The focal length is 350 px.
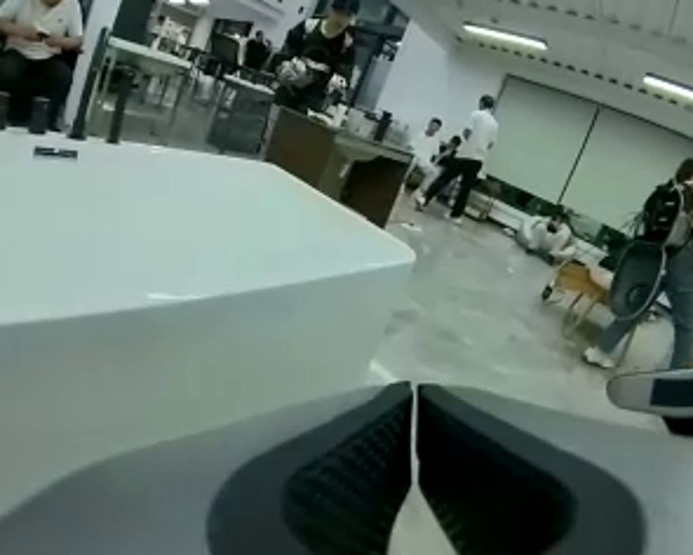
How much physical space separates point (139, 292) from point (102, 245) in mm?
131

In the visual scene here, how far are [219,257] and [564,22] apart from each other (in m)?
4.500

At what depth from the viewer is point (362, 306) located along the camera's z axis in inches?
32.75

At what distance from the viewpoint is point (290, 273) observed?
623mm

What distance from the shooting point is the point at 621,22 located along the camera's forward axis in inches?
95.63

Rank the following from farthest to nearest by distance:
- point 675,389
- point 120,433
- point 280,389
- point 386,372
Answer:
point 386,372 → point 280,389 → point 120,433 → point 675,389

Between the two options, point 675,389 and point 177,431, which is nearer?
point 675,389

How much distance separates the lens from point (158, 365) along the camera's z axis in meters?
0.483

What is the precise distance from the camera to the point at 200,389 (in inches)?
22.46

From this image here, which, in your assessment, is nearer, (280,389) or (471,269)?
(280,389)

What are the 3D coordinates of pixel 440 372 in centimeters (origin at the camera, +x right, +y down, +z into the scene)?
(39.6, 42.3, 151.4)

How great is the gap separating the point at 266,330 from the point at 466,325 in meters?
1.605

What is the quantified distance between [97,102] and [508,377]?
362.4 centimetres

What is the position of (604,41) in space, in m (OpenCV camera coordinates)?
(2.796, -2.540, 2.693)

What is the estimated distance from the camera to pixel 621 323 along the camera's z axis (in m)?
1.863

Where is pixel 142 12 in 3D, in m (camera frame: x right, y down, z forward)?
(-2.072, -2.384, 2.660)

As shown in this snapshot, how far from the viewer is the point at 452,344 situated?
5.770 ft

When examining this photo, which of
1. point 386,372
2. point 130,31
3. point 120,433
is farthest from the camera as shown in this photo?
point 130,31

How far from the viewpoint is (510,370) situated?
5.493 feet

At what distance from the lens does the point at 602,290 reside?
202.8cm

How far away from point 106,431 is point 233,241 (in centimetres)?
37.3

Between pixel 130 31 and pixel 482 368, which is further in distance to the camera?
pixel 130 31

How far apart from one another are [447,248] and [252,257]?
2.962 metres
